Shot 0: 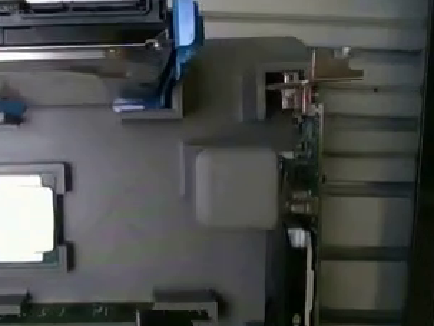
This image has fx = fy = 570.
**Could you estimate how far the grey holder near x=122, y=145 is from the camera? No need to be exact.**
13 inches.

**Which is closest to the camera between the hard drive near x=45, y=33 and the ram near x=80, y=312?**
The hard drive.

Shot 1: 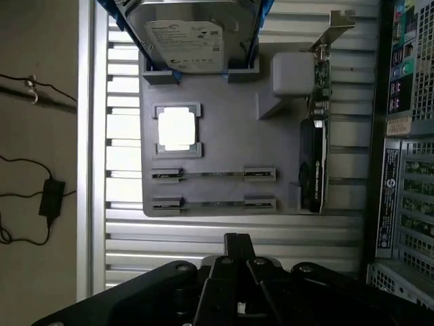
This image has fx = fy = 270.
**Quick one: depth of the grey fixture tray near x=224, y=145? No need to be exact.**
13 inches.

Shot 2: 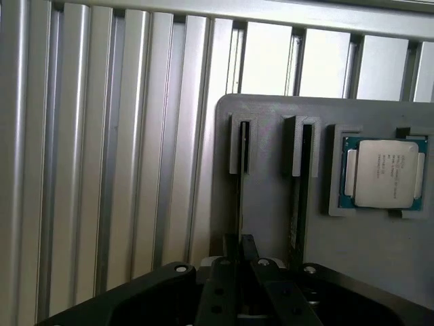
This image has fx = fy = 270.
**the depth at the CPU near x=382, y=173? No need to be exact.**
6 inches.

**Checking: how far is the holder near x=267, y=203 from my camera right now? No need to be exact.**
7 inches.

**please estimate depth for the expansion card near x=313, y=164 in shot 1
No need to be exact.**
10 inches.

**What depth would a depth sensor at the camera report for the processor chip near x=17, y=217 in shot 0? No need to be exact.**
12 inches.

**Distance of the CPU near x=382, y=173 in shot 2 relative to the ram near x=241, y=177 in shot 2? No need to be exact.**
3 inches.

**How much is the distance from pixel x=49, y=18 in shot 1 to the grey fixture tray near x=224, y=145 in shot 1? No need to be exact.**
54 inches.

